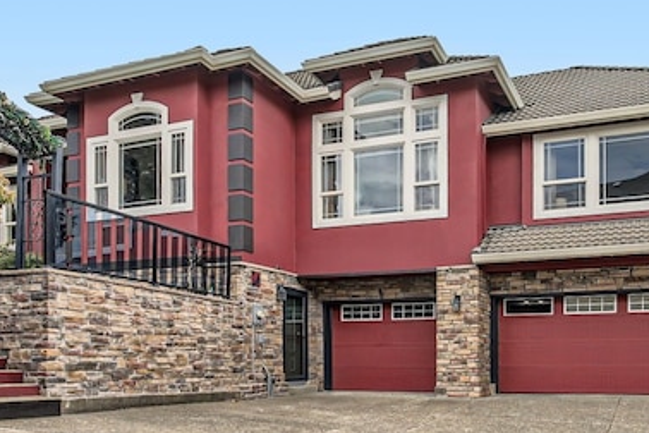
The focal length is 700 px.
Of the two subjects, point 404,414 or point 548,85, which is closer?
point 404,414

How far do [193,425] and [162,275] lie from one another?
417 cm

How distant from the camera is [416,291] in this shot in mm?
14199

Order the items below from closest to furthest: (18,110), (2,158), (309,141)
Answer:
(18,110)
(309,141)
(2,158)

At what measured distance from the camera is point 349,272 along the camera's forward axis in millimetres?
14083

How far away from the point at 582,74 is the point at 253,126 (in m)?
7.72

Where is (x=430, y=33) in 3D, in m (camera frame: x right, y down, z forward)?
(2.09, -3.62, 13.57)

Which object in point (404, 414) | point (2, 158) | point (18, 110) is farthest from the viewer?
point (2, 158)

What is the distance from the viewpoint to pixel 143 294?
418 inches

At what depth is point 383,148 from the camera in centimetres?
1400

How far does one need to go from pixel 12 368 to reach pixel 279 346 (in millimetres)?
5600

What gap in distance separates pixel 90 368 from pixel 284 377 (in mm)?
5219

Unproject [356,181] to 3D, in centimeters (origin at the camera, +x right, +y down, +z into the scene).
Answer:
(66, -72, 1422)

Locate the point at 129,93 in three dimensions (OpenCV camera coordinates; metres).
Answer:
(-3.77, -2.40, 13.85)

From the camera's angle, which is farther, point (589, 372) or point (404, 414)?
point (589, 372)

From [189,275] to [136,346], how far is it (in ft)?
8.00

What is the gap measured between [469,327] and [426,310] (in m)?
1.55

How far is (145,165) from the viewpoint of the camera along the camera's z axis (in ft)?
45.5

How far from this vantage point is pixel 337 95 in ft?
46.8

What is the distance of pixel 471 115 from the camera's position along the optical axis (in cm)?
1314

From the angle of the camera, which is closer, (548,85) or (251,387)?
(251,387)

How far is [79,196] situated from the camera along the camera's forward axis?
47.0ft

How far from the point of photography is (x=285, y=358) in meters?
14.1
